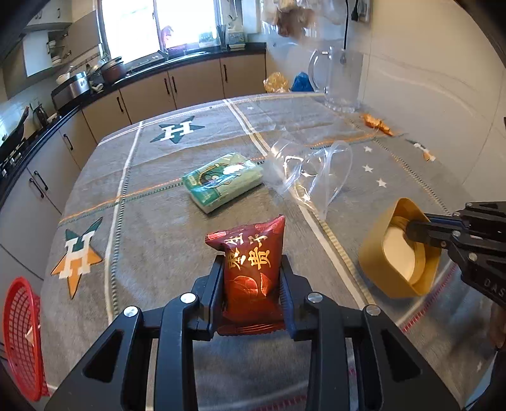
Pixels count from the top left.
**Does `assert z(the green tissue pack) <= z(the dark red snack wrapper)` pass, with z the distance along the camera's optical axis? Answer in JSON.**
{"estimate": "no"}

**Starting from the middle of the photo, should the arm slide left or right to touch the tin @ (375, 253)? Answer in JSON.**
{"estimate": "right"}

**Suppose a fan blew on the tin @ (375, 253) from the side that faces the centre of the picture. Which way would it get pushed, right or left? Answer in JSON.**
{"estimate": "right"}

